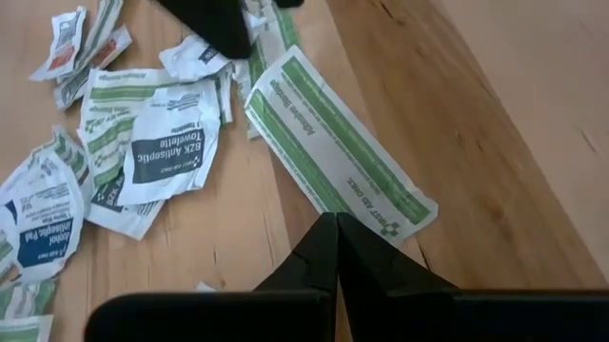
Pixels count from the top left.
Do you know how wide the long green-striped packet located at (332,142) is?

3.6 cm

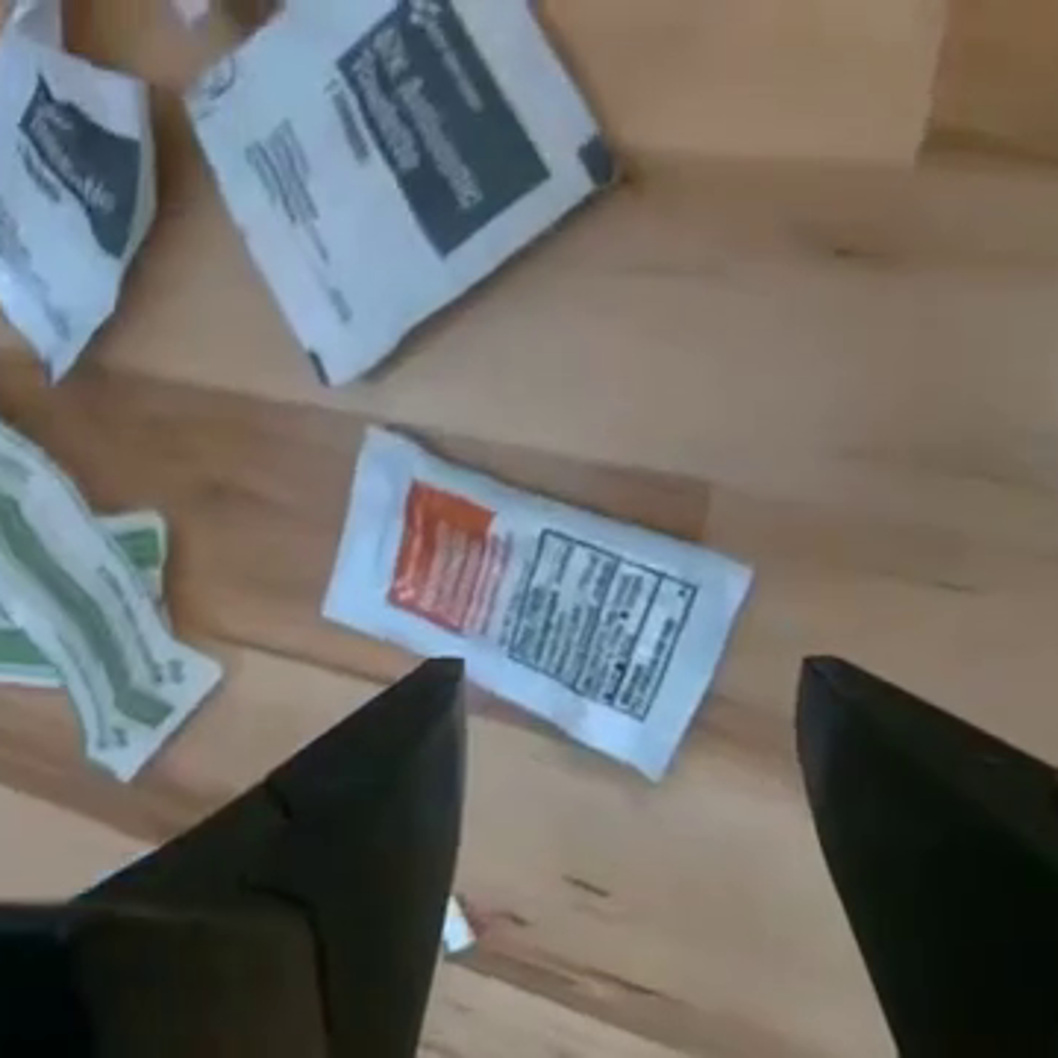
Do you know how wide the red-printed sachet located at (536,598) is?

3.1 cm

